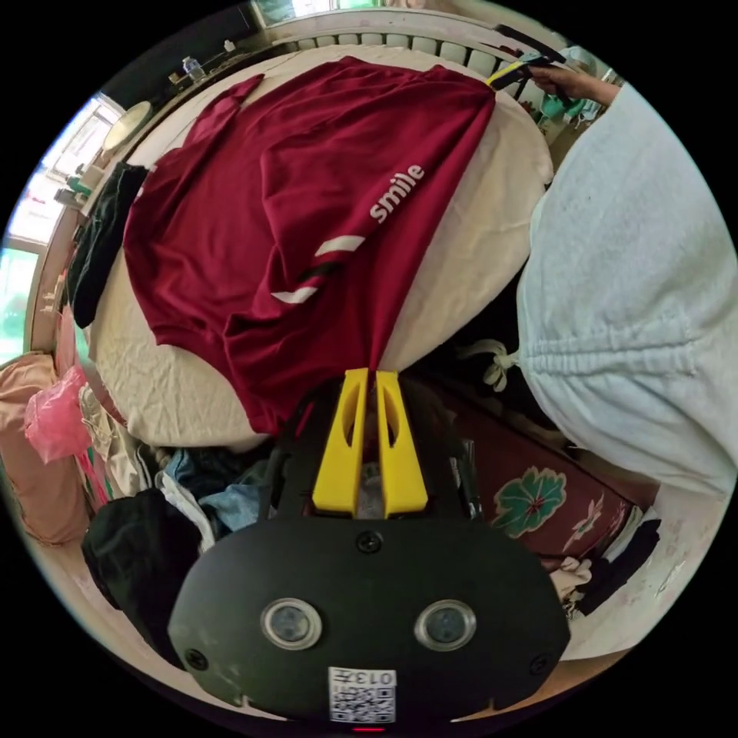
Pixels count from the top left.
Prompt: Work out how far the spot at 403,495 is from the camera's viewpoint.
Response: 0.063 m

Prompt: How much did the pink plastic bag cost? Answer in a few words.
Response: Can't tell from a photo.

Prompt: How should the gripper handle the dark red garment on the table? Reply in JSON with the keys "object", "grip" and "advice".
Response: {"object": "dark red garment", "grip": "light pinch at the edge", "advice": "Lift slowly and keep the fabric from bunching or snagging."}

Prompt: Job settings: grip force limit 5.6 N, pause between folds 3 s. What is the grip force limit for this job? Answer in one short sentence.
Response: The grip force limit is 5.6 N.

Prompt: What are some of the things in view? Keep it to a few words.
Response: Dark red top, cream-covered table, pink plastic bag, clothes, gripper

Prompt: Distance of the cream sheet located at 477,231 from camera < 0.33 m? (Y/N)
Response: Y

